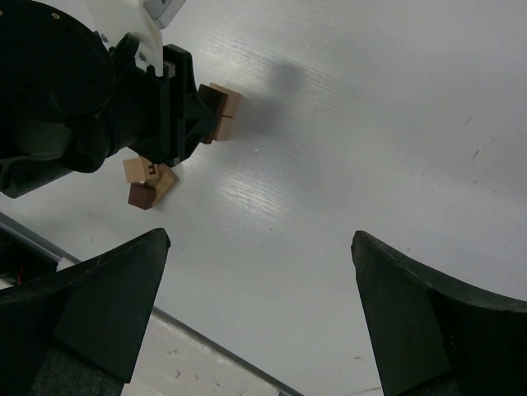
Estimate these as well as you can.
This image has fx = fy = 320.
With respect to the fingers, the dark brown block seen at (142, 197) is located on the left.
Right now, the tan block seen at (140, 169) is 0.308 m from the gripper tips.
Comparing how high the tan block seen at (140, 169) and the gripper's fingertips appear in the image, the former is higher.
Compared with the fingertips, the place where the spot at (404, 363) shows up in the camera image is lower.
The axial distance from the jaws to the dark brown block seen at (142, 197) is 0.193 m.
